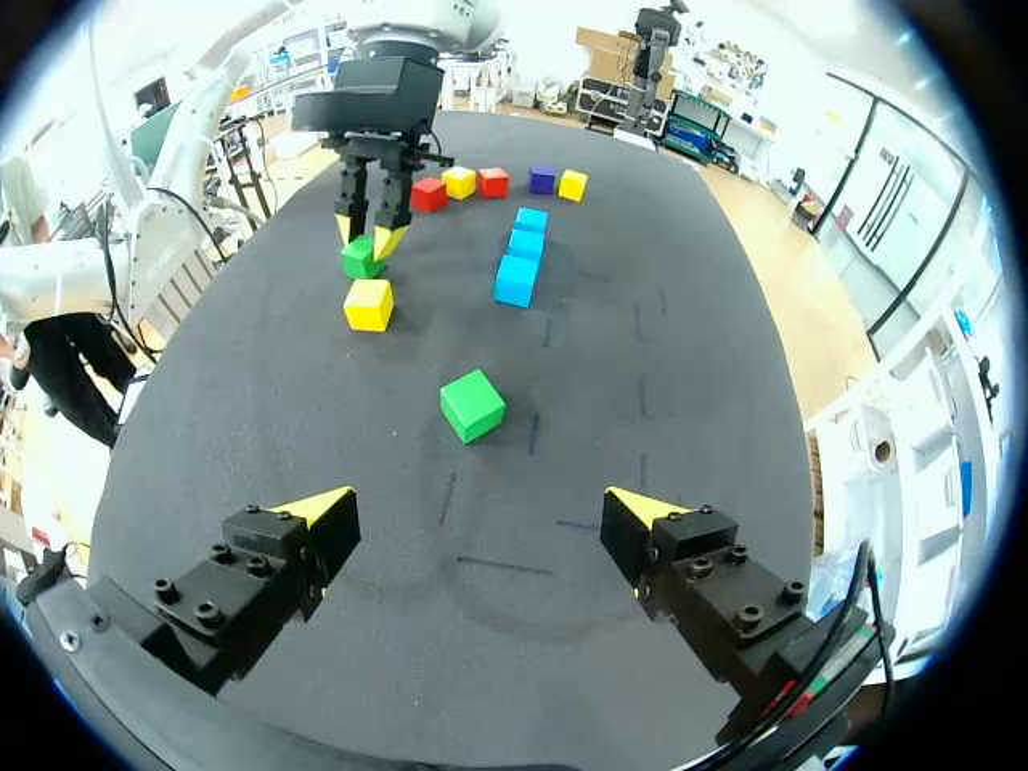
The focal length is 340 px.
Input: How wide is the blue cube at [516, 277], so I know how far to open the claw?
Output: About 1.2 in
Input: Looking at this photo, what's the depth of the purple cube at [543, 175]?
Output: About 14.8 in
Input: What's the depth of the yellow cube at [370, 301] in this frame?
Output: About 9.5 in
